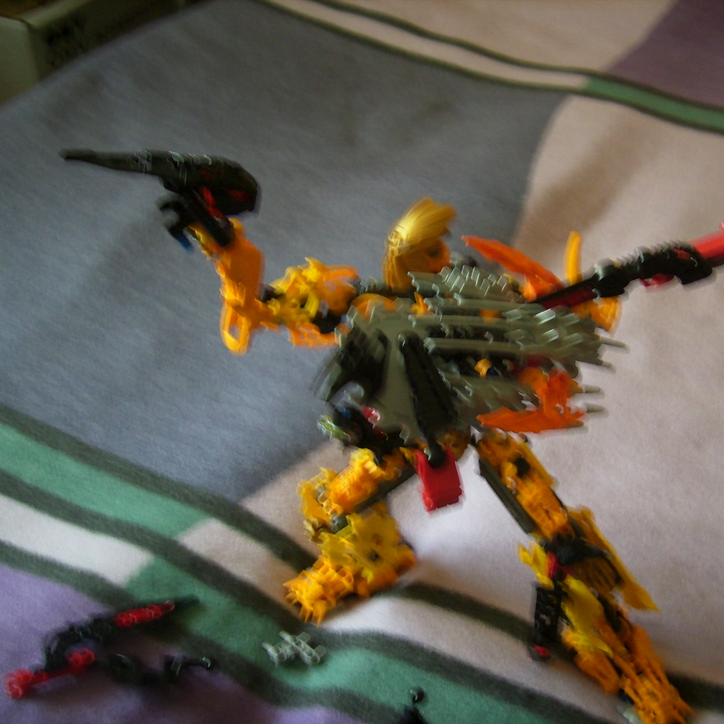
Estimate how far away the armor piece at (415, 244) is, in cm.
46.5
